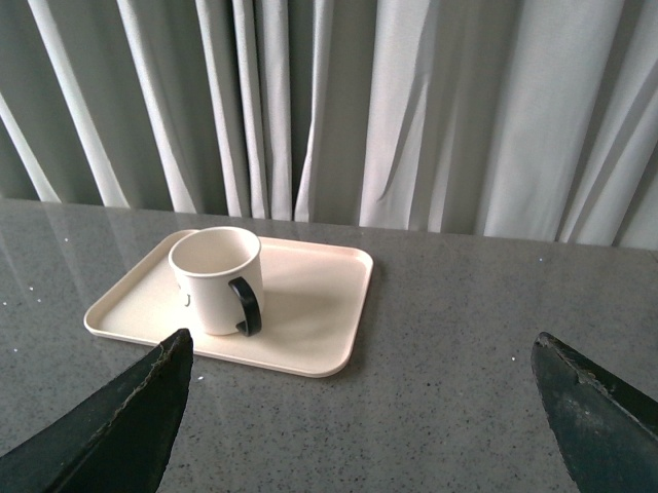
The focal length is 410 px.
Depth to the mug at [216, 261], please. (in cm) Round it. Say it as you would aloud.
forty-six centimetres
Relative to where the hand is now, is the mug at [216, 261] left or right?
left
